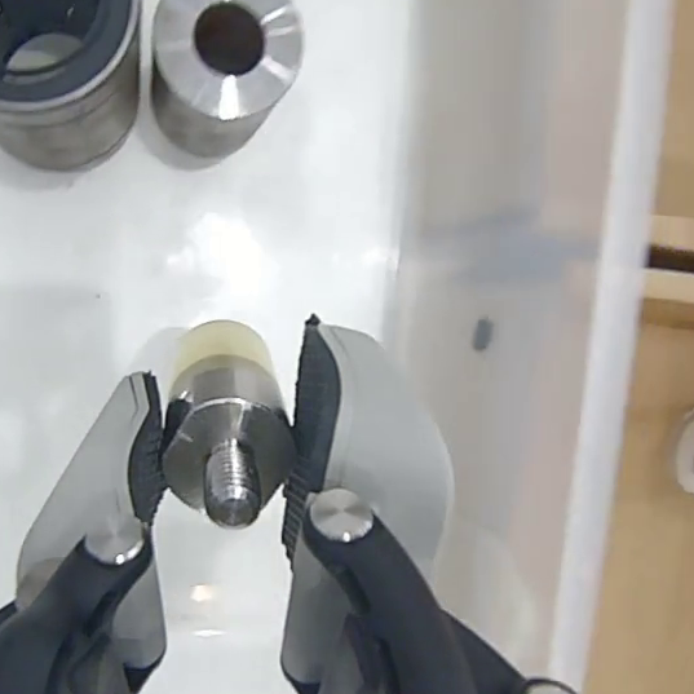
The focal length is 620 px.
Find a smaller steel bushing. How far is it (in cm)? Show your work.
Position in the image: (224, 61)
Edge pixels: (153, 58), (301, 58)
Apparent size = 301 − 153 = 148 px
Physical size ≈ 3.7 cm
Distance from the camera = focal length × physical size / apparent size = 620 × 3.7 / 148 = 15.5 cm
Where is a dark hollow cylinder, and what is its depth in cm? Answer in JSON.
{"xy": [14, 44], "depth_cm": 18.7}
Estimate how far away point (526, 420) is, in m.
0.15
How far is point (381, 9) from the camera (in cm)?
20.8
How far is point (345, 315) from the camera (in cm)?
22.3
